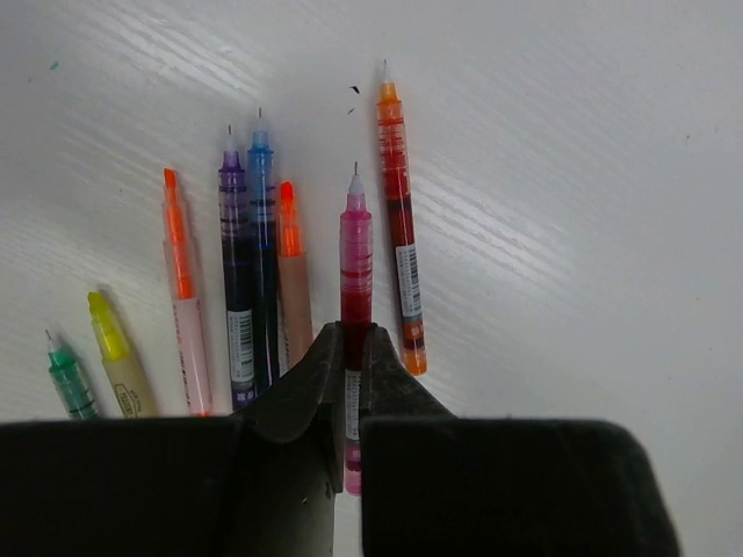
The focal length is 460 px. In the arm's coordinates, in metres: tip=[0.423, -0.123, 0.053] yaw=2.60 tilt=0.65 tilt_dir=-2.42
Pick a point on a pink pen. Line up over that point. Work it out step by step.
Pink pen: at (354, 255)
Where the gripper would land: (357, 334)
Gap right in the picture ≈ 0.000 m
Gap up in the picture ≈ 0.027 m
Picture right, in the arm's axes = (cos(yaw), sin(yaw)) = (cos(2.60), sin(2.60)) = (-0.857, 0.516)
Picture up, in the arm's axes = (-sin(yaw), cos(yaw)) = (-0.516, -0.857)
Move = gap right × picture right + gap up × picture up = 0.000 × (-0.857, 0.516) + 0.027 × (-0.516, -0.857) = (-0.014, -0.023) m
New position = tip + move = (0.423, -0.123) + (-0.014, -0.023) = (0.409, -0.146) m
Length of the move = √((-0.014)² + (-0.023)²) = 0.027 m
Already lined up (within 0.02 m)? 0.027 ≥ 0.02, so no
